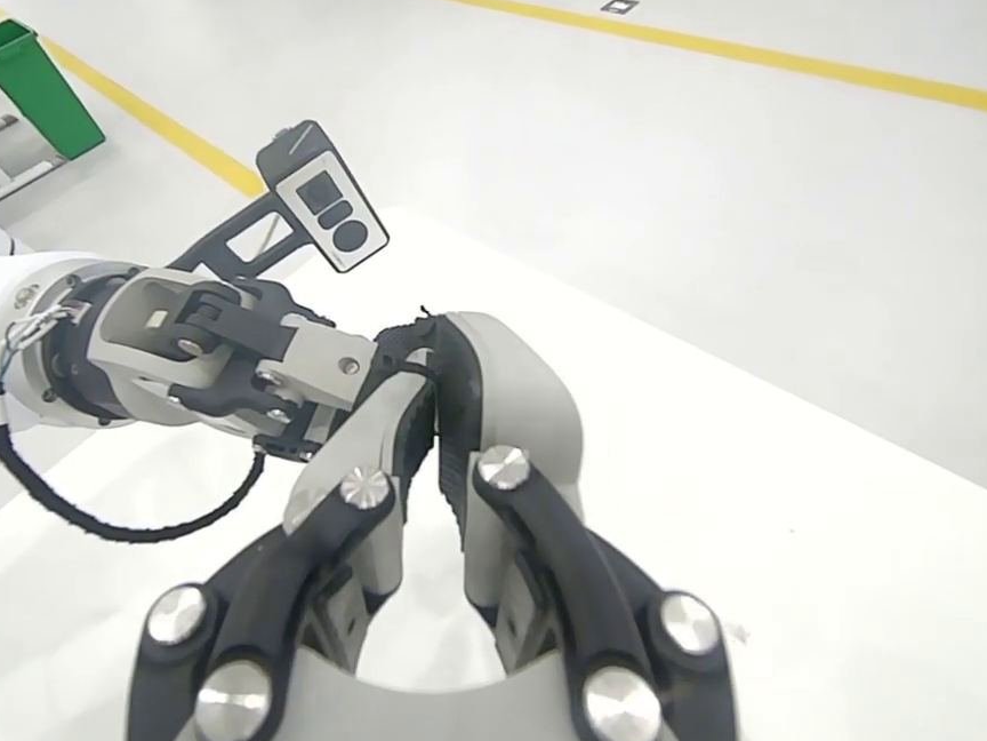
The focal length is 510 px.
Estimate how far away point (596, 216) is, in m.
1.52
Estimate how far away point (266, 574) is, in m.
0.07
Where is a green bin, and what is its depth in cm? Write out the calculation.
Position in the image: (9, 50)
Endpoints: (16, 106), (56, 67)
Size in the image = sqrt((56 - 16)**2 + (106 - 67)**2) = 56 px
True size ~ 23.2 cm
Depth = focal length * true size / size in the image = 510 * 23.2 / 56 = 211.3 cm
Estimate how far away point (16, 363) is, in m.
0.20
